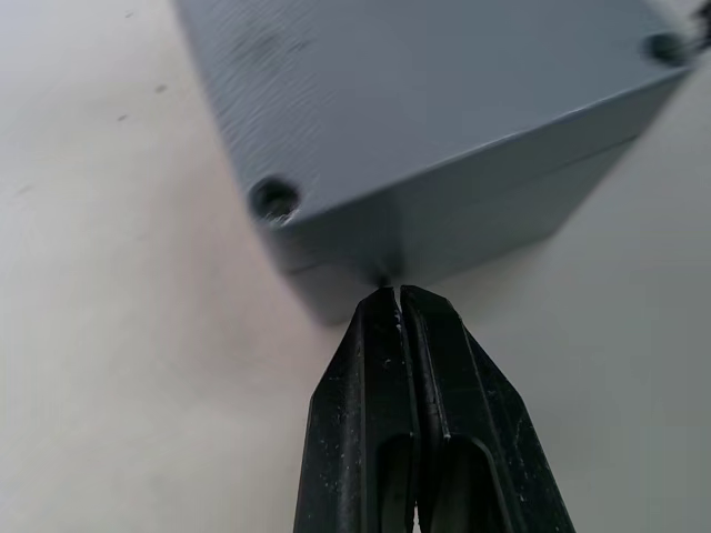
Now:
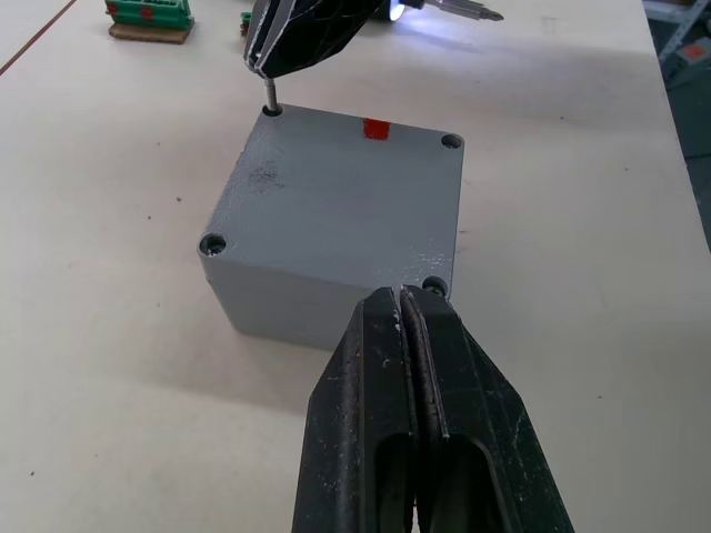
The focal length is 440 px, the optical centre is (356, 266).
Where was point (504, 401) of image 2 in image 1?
on the gripper
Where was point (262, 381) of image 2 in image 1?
[316, 325]
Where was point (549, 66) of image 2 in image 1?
out of view
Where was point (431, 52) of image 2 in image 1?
out of view
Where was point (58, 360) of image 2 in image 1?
[36, 312]
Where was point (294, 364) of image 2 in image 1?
hidden
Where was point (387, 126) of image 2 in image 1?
out of view
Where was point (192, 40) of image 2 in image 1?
out of view
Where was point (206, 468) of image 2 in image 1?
[246, 454]
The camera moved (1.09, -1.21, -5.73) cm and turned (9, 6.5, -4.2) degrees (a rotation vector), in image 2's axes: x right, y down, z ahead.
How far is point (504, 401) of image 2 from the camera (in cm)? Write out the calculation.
Same point in image 1: it moves with the camera, so can't triangulate
Estimated depth ≈ 6.3 cm
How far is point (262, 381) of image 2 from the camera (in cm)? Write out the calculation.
Same point in image 1: (316, 325)
Lens distortion: small
Without the rotation = (316, 325) rotated by (-9, -6.5, 4.2) degrees = (255, 394)
Disparity in y = 394 - 381 = 13 px
Pixels from centre = 394 - 266 = 128 px
Depth = (focal length · move down - pixels from centre · move ahead) / disparity = (440 · (-1.21) - 128 · (-5.73)) / 13 = (-532.4 - (-733.44)) / 13 = 201.04 / 13 = 15.5 cm
